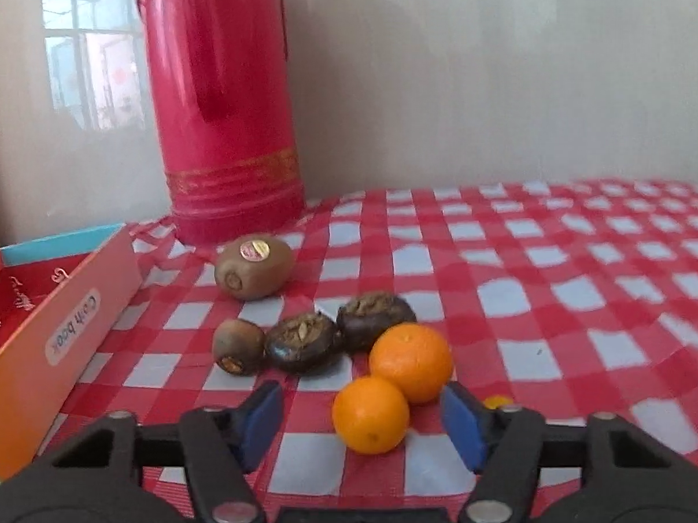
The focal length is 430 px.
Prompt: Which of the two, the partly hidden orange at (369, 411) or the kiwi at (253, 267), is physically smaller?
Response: The partly hidden orange.

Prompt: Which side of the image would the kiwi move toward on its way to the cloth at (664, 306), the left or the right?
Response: Right.

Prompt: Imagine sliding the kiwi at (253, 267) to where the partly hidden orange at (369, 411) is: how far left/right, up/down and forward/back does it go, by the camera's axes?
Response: 0.076 m right, 0.061 m down and 0.120 m back.

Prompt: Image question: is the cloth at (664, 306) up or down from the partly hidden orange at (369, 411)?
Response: Up.

